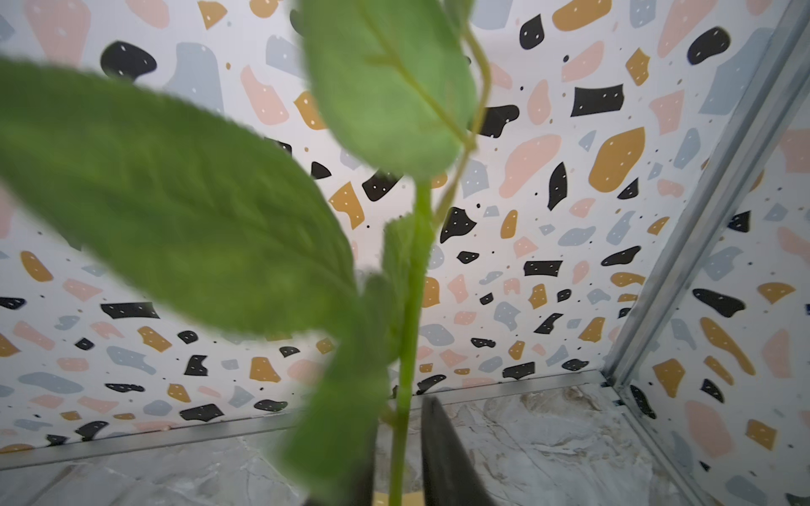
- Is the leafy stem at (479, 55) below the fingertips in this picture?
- No
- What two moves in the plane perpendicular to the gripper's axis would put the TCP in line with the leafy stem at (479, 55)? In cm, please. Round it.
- 7 centimeters right / 12 centimeters up
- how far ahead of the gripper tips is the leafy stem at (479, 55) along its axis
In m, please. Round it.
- Around 0.23 meters
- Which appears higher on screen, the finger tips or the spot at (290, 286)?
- The spot at (290, 286)
